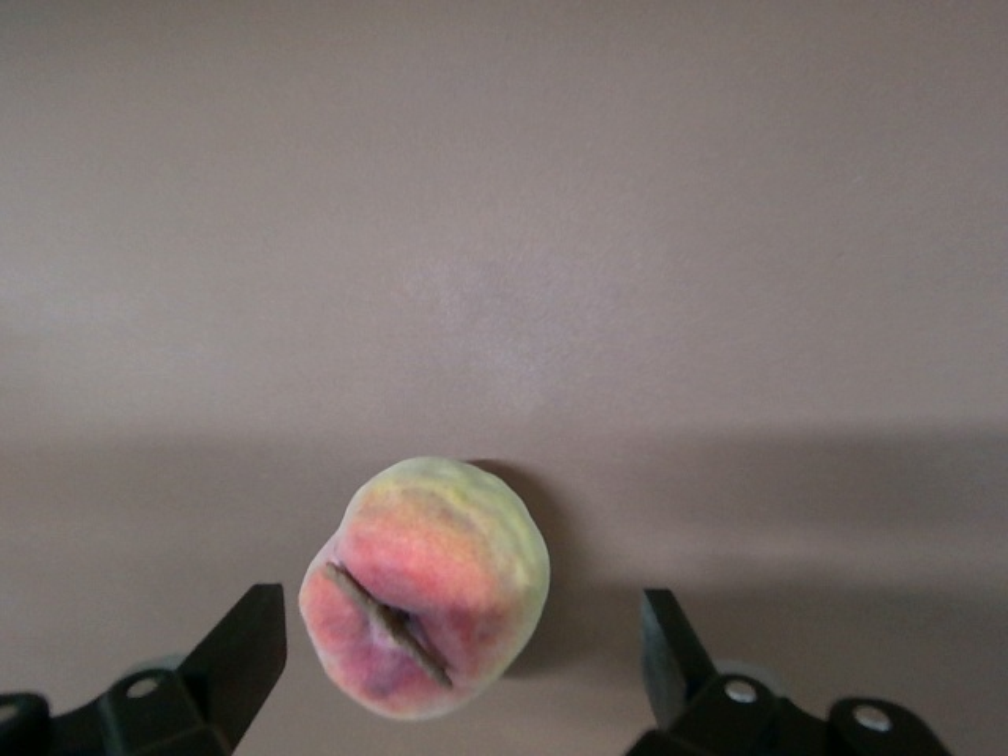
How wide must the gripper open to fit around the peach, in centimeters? ~6.6 cm
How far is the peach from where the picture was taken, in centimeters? ~17.3 cm
